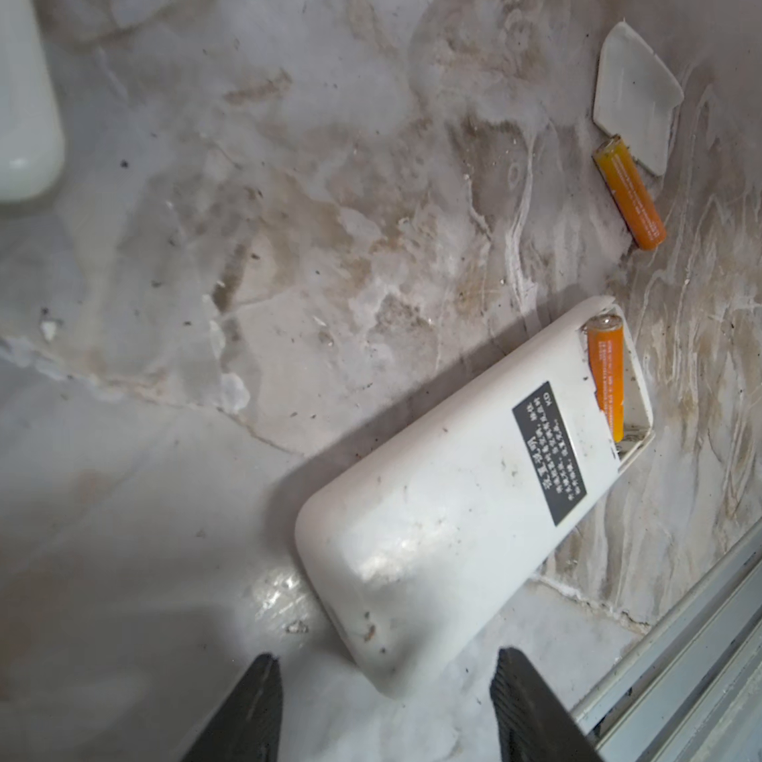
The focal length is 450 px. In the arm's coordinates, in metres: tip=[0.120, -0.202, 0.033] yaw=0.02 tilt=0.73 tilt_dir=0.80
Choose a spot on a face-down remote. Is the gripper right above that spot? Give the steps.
Face-down remote: pixel (448, 502)
Spot straight below the gripper: (356, 662)
Error right in the picture ~ 0.025 m
Error up in the picture ~ 0.033 m
Picture right, in the arm's axes = (cos(yaw), sin(yaw)) = (cos(0.02), sin(0.02)) = (1.000, 0.020)
Picture up, in the arm's axes = (-sin(yaw), cos(yaw)) = (-0.020, 1.000)
Move = error right * picture right + error up * picture up = 0.025 * (1.000, 0.020) + 0.033 * (-0.020, 1.000) = (0.024, 0.034) m
New position = tip + move = (0.120, -0.202) + (0.024, 0.034) = (0.144, -0.168) m
Distance to move = sqrt(0.024**2 + 0.034**2) = 0.042 m
Lined up (within 0.02 m)? 0.042 >= 0.02, so no
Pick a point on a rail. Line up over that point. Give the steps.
Rail: pixel (728, 628)
Spot straight below the gripper: (356, 662)
Error right in the picture ~ 0.220 m
Error up in the picture ~ -0.043 m (measured in the arm's xy plane; from this camera angle, the point appears above the landing spot)
Picture right, in the arm's axes = (cos(yaw), sin(yaw)) = (cos(0.02), sin(0.02)) = (1.000, 0.020)
Picture up, in the arm's axes = (-sin(yaw), cos(yaw)) = (-0.020, 1.000)
Move = error right * picture right + error up * picture up = 0.220 * (1.000, 0.020) + (-0.043) * (-0.020, 1.000) = (0.221, -0.039) m
New position = tip + move = (0.120, -0.202) + (0.221, -0.039) = (0.341, -0.241) m
Distance to move = sqrt(0.221**2 + (-0.039)**2) = 0.224 m
Already lined up (within 0.02 m)? 0.224 >= 0.02, so no
